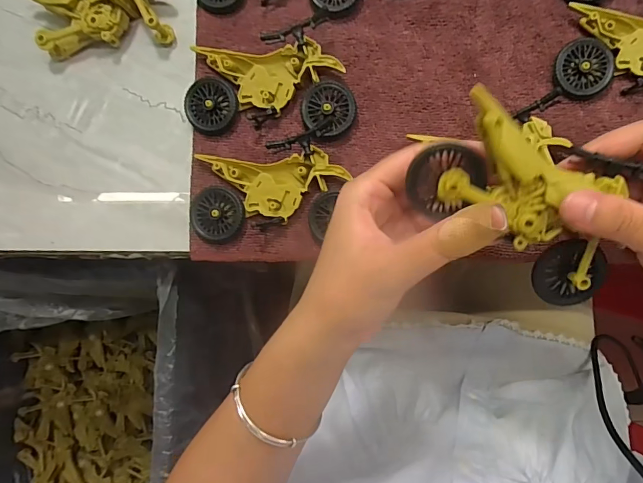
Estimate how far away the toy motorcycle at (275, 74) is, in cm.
28.2
